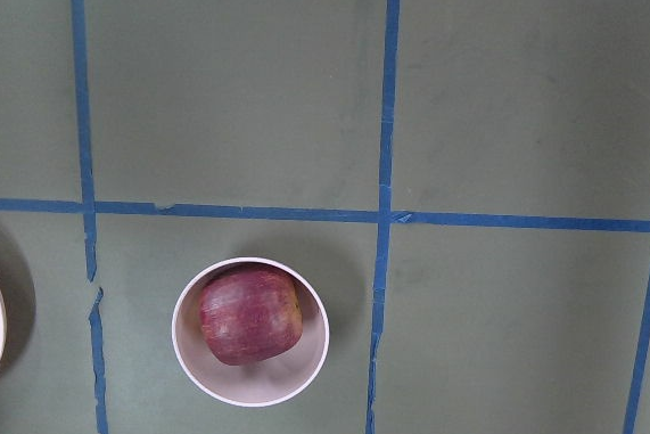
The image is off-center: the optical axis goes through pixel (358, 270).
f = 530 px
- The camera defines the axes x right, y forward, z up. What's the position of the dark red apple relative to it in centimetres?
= [-8.0, 38.8, -2.6]
